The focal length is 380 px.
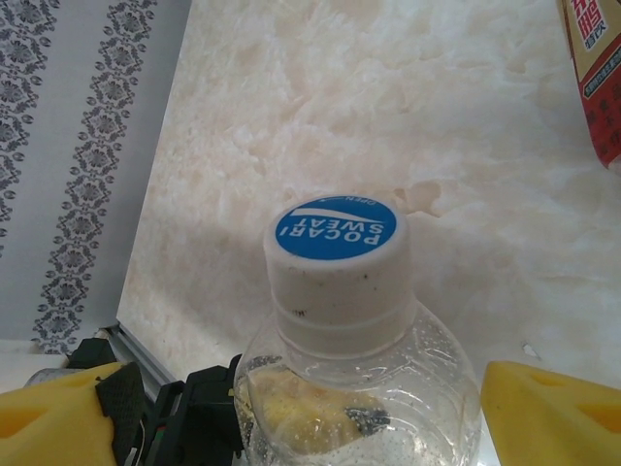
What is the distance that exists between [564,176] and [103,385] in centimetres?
25.5

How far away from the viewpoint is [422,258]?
0.283 metres

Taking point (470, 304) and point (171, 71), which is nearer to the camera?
point (470, 304)

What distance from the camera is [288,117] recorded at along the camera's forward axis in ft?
1.366

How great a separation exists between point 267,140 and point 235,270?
154 mm

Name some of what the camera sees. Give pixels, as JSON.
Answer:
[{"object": "clear Pocari Sweat bottle", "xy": [349, 408]}]

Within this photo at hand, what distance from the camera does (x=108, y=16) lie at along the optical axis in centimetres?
62.3

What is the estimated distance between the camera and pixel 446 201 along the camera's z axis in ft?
0.907

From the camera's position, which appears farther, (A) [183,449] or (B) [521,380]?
(A) [183,449]

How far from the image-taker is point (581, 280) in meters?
0.214

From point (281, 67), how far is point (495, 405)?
0.429 m

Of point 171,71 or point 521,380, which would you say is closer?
point 521,380

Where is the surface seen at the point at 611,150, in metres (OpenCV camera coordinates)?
(0.140, -0.040, 0.176)

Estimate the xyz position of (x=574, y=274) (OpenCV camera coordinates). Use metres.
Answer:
(0.151, 0.021, 0.216)

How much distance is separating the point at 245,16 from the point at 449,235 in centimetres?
42.7

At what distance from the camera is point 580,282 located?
0.214 meters

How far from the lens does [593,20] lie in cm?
17.8

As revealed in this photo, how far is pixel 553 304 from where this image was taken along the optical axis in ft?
0.726
